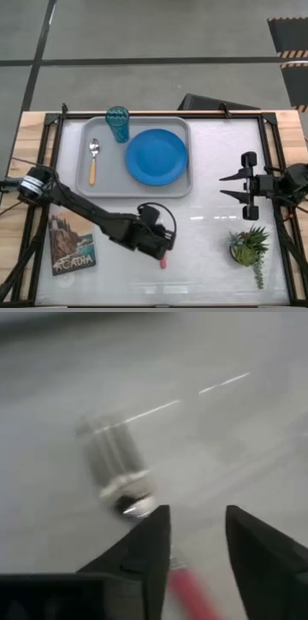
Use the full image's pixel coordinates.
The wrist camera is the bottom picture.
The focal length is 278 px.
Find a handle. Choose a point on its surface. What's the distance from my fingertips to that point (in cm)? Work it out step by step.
Where the fingertips would meet: pixel (199, 517), depth ≈ 11.0 cm
Handle: pixel (190, 590), depth ≈ 15.1 cm
Forward = object depth − fingertip depth = 15.1 − 11.0 = 4.1 cm
Right of the fingertips ≈ -0.1 cm
Down from the fingertips ≈ 4.7 cm
Distance = √(forward² + right² + down²) = √(4.1² + (-0.1)² + 4.7²) = 6.2 cm
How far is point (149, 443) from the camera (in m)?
0.153
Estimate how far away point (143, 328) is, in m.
0.159
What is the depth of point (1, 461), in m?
0.129
